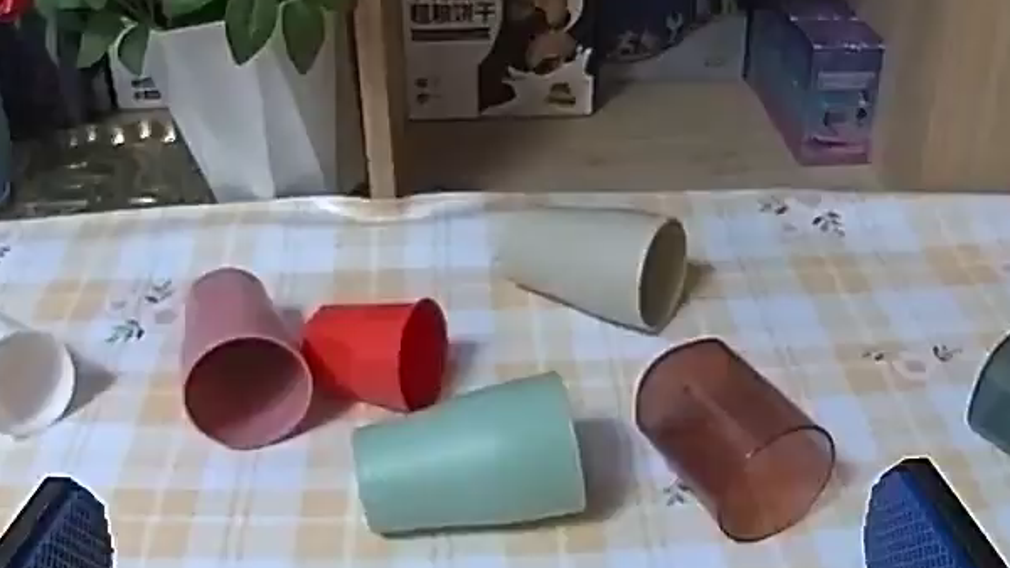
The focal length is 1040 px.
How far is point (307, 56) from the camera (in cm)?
63.6
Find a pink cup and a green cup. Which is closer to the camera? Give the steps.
Pink cup: at (246, 393), depth ≈ 57.5 cm
Green cup: at (490, 454), depth ≈ 47.2 cm
Depths: 47.2 < 57.5
Closer: green cup
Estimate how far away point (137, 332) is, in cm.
64.6
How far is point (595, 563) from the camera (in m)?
0.48
